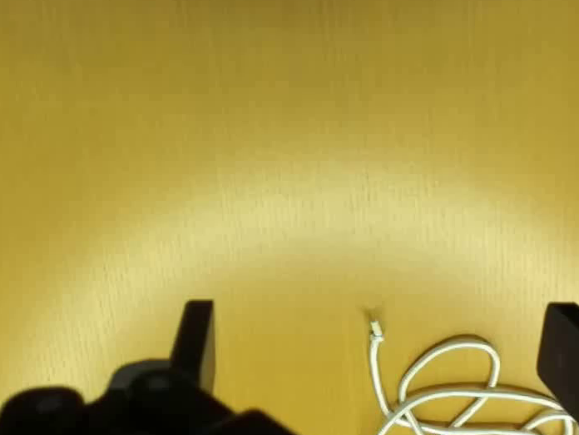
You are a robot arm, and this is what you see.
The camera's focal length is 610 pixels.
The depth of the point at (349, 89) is 47.1 centimetres.
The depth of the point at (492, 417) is 54.1 centimetres.
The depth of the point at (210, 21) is 45.7 centimetres.
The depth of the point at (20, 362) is 52.6 centimetres.
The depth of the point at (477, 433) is 53.9 centimetres.
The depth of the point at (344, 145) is 48.2 centimetres.
